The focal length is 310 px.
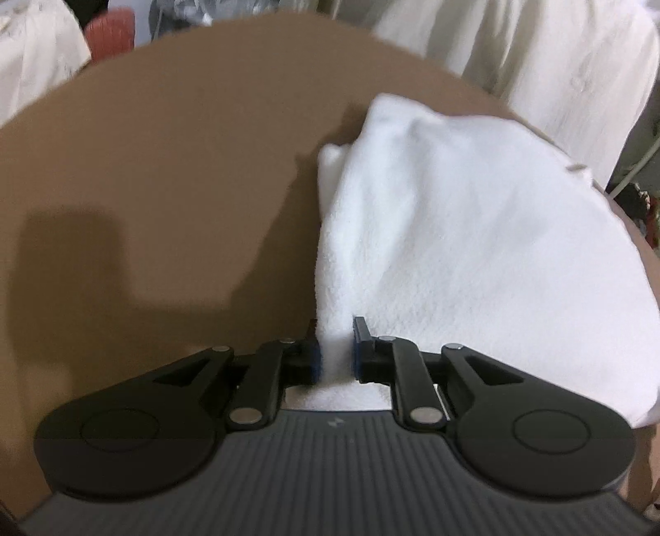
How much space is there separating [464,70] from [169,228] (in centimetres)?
80.3

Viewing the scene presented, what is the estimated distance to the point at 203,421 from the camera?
0.188 feet

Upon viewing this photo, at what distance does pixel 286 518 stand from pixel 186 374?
0.059 metres

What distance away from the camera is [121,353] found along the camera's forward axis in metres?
0.149

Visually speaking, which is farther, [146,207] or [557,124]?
[557,124]

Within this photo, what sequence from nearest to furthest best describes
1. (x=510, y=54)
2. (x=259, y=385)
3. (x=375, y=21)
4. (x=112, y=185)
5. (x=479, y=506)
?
(x=479, y=506), (x=259, y=385), (x=112, y=185), (x=510, y=54), (x=375, y=21)

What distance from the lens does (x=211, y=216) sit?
0.211 meters

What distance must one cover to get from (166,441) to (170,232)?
0.177 meters

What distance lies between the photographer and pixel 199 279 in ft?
0.608

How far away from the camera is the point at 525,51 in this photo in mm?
481

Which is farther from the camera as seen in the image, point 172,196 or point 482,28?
point 482,28

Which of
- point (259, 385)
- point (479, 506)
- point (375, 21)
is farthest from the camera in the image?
point (375, 21)

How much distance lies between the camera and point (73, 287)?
15.0 cm

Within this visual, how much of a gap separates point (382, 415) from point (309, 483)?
24mm

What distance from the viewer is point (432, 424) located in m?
0.058

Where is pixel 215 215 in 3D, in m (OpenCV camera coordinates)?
(-0.088, -0.042, 0.212)

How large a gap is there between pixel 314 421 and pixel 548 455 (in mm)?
52

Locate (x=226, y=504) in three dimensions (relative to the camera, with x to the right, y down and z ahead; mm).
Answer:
(-18, 40, 39)

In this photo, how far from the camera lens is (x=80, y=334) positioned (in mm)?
140

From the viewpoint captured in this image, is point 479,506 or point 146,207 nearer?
point 479,506

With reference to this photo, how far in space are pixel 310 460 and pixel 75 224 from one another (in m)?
0.237

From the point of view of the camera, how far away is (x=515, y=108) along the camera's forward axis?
1.882ft

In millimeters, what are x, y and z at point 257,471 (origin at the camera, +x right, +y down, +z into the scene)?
(-14, 37, 47)
